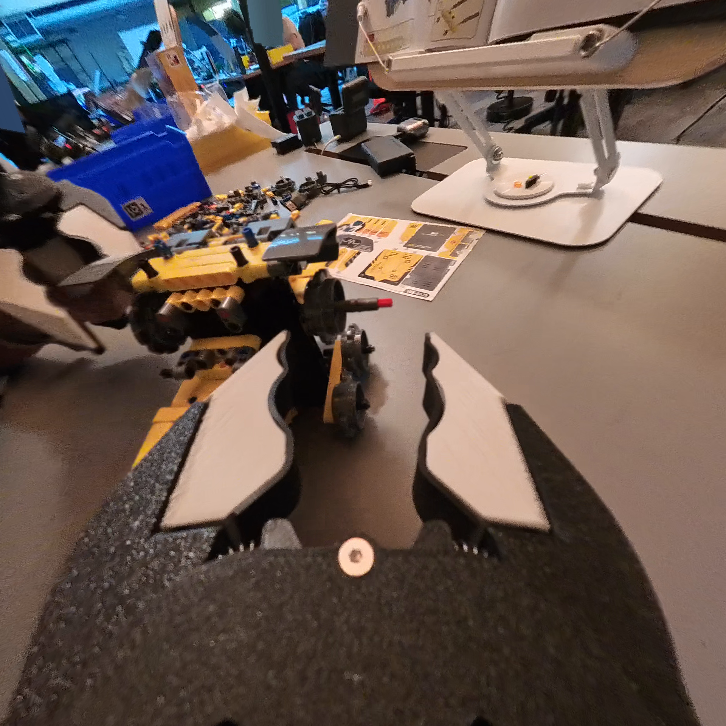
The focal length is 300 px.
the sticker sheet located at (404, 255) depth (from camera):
33.3 centimeters
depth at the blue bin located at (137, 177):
54.0 centimeters
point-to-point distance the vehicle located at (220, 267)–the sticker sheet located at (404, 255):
23.2 centimeters
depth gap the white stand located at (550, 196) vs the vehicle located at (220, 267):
18.5 centimeters
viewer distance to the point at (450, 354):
11.5 centimeters
